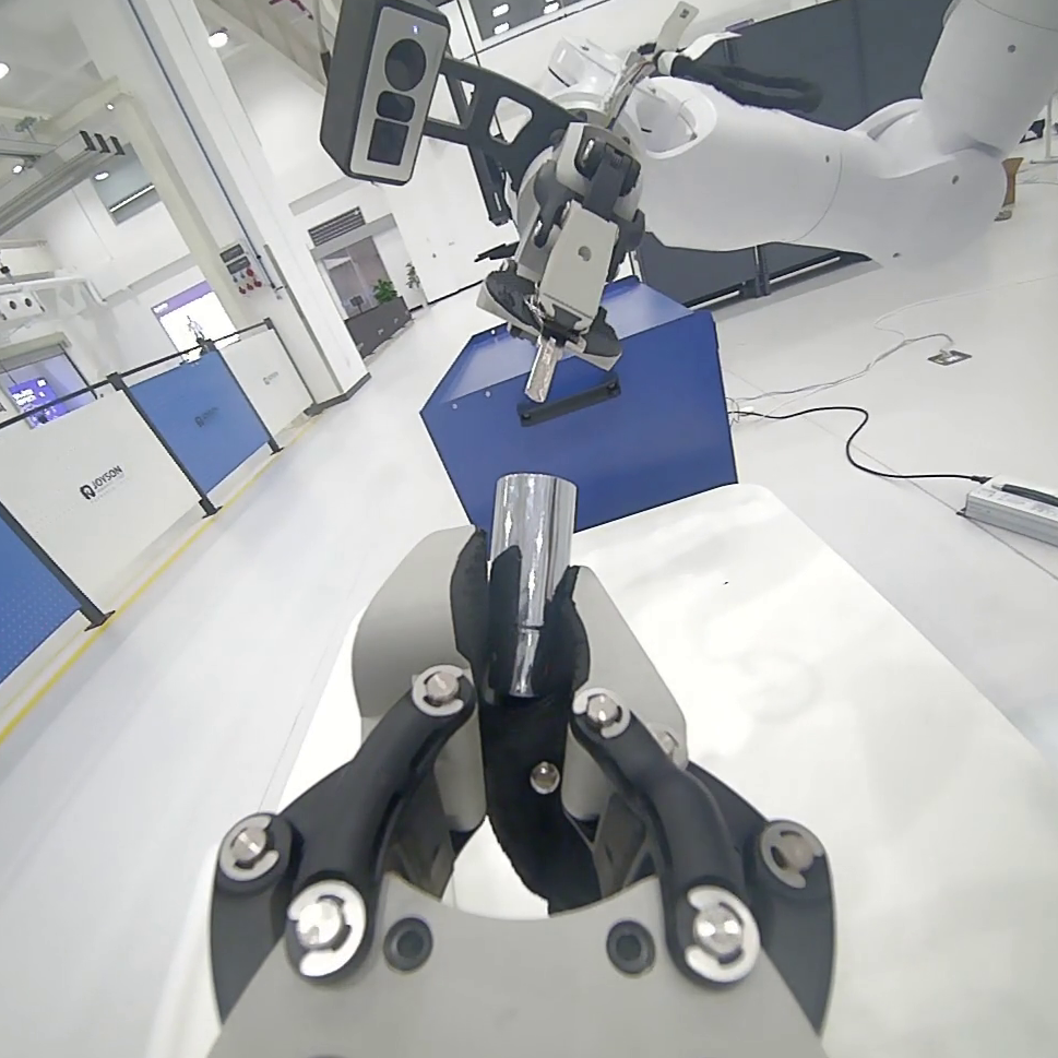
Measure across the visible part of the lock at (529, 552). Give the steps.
Physical size ≈ 5.0 cm
Edges: (514, 695), (538, 474)
Size in pixels = √((538 - 514)² + (695 - 474)²) = 222 px
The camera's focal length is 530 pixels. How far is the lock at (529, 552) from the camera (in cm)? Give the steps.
Depth = focal length × physical size / size in pixels = 530 × 5.0 / 222 = 11.9 cm
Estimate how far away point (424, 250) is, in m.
6.84
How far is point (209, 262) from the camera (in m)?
5.17
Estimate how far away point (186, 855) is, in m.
1.30
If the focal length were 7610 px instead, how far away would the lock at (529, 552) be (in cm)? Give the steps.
Depth = focal length × physical size / size in pixels = 7610 × 5.0 / 222 = 171.4 cm
